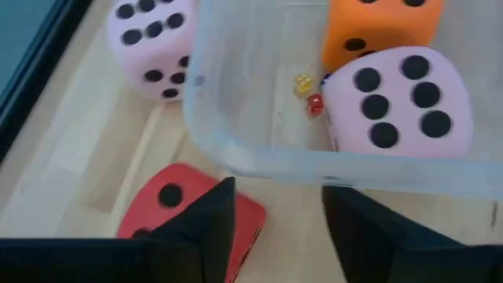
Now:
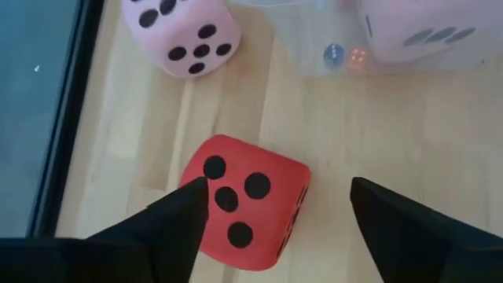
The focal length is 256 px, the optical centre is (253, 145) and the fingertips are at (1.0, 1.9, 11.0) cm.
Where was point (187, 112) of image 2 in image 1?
[150, 136]
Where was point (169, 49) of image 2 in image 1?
[146, 71]
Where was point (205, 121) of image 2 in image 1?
[168, 148]
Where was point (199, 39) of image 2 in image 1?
[178, 67]
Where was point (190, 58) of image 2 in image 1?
[166, 83]
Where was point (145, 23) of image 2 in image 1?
[128, 41]
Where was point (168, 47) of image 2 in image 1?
[146, 68]
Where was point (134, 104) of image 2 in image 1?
[95, 116]
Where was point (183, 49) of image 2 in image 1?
[160, 73]
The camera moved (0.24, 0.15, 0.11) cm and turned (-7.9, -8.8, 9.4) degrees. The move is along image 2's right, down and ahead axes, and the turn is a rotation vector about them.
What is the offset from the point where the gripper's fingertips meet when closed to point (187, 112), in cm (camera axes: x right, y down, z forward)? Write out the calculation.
Match in image 1: (150, 136)
Lens distortion: small
Corrected for the turn = (150, 136) rotated by (7.9, 8.8, -9.4) degrees = (190, 115)
Shift in x = 190 - 187 = 3 px, too small to triangulate
Estimated depth: about 26.2 cm
Right of the camera = (x - centre x) * depth / focal length = (187 - 253) * 26.2 / 256 = -6.8 cm
Down from the camera = (y - centre y) * depth / focal length = (112 - 145) * 26.2 / 256 = -3.4 cm
Offset = (right, down, depth) - fingertips = (-6.8, -3.4, 26.2) - (1.0, 1.9, 11.0) = (-7.8, -5.3, 15.2) cm
Between the fingers? no
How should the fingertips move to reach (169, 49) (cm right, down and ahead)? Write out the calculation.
Match in image 1: (146, 71)
Lens distortion: small
Corrected for the turn = (146, 71) rotated by (7.9, 8.8, -9.4) degrees = (173, 52)
Shift in x = 173 - 169 = 4 px, too small to triangulate
Estimated depth: about 20.9 cm
Right of the camera = (x - centre x) * depth / focal length = (169 - 253) * 20.9 / 256 = -6.9 cm
Down from the camera = (y - centre y) * depth / focal length = (49 - 145) * 20.9 / 256 = -7.8 cm
Offset = (right, down, depth) - fingertips = (-6.9, -7.8, 20.9) - (1.0, 1.9, 11.0) = (-7.9, -9.7, 9.9) cm
Between the fingers? no
